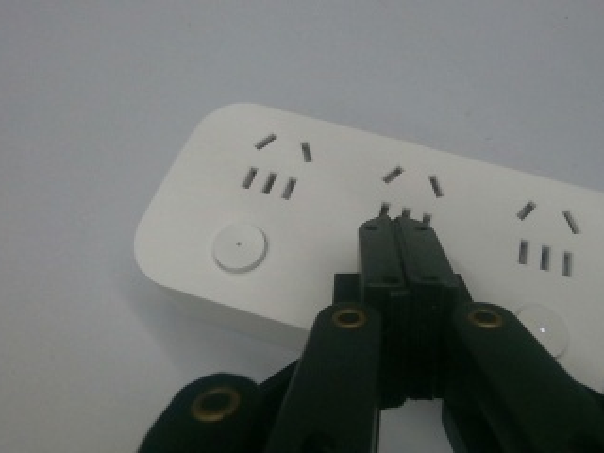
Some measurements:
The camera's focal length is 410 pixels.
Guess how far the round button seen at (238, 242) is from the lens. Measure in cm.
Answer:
11.3 cm.
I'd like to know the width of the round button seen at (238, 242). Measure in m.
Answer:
0.014 m.
